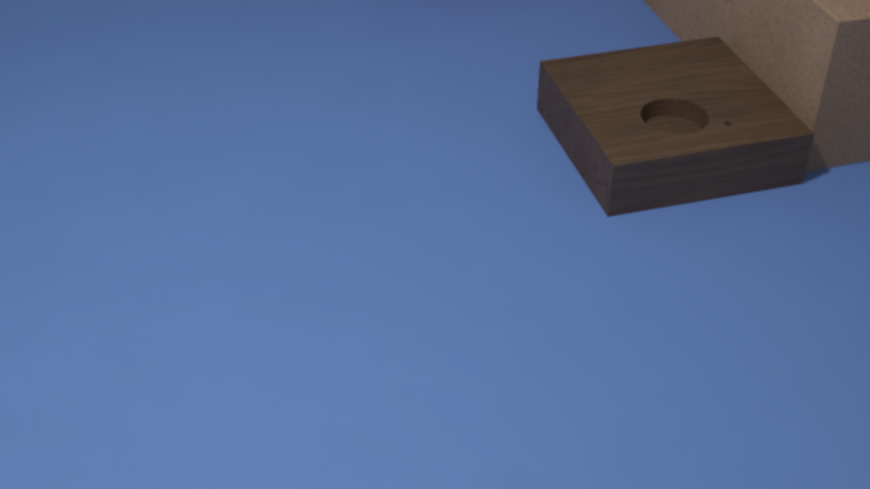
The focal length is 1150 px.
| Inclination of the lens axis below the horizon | 38 degrees |
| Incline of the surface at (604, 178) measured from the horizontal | 90 degrees |
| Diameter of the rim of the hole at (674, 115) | 4 cm |
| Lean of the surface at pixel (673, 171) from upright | 0 degrees |
